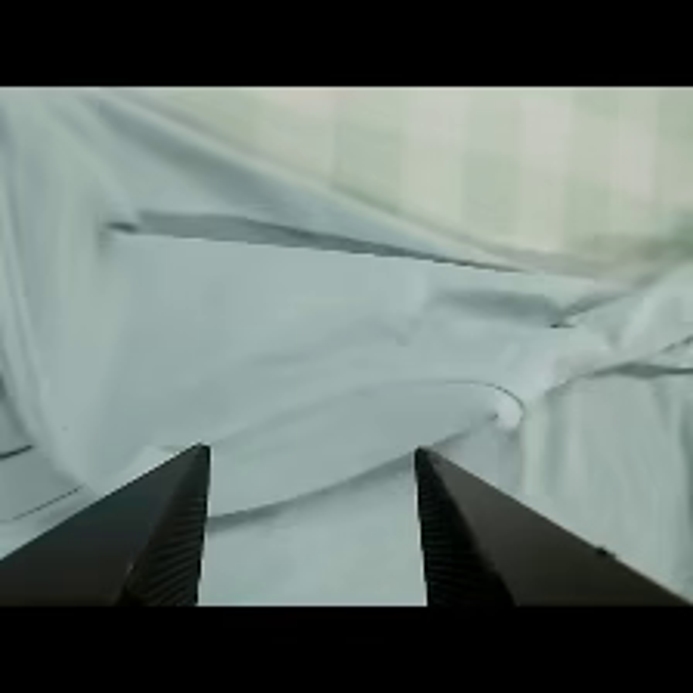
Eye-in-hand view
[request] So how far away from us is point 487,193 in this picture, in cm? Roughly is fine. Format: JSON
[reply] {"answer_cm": 39}
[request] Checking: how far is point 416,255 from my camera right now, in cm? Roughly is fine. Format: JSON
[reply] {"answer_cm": 37}
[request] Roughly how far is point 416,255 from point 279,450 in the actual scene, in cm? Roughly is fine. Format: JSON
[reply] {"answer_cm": 12}
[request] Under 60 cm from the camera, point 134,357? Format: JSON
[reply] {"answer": true}
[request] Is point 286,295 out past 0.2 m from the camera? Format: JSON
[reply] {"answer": true}
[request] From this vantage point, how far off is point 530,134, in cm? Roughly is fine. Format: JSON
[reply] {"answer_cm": 41}
